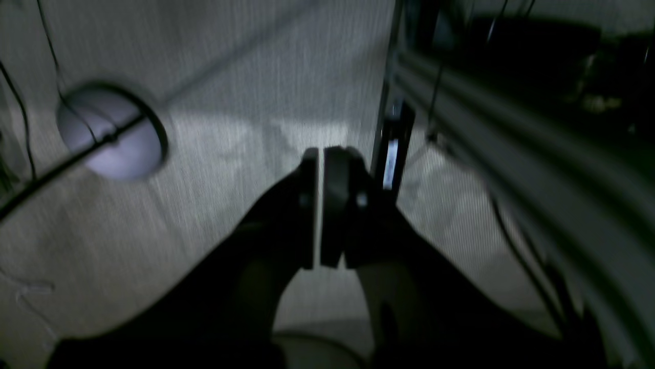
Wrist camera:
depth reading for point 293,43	296 millimeters.
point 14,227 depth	430 millimeters.
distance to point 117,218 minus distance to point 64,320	-116 millimeters.
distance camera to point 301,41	294 millimeters.
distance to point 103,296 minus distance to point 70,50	177 millimeters.
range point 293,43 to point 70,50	264 millimeters.
